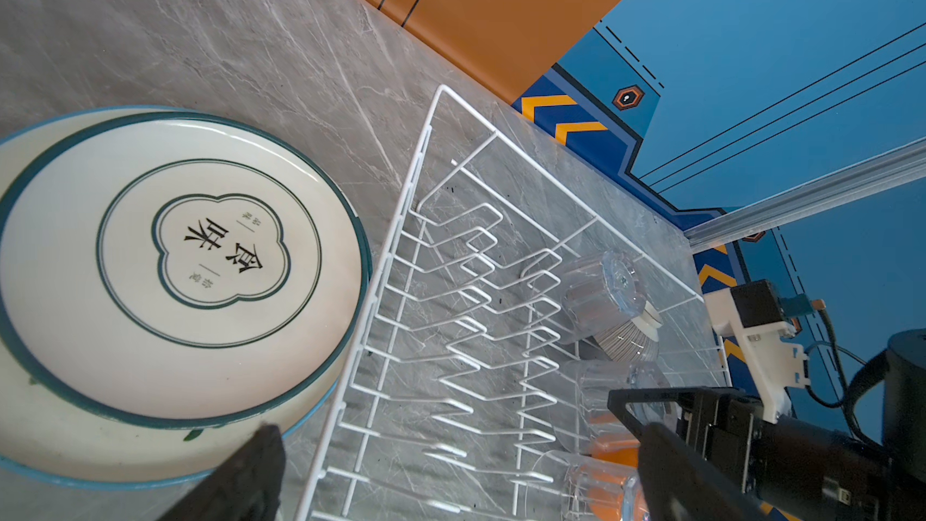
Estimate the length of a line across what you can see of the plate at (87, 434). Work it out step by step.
True size: about 19.1 cm
Edges: (162, 113), (162, 480)
Size in the image = 480 - 113 = 367 px
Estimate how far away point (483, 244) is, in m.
0.425
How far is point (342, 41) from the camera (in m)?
0.400
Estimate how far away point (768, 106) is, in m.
0.583
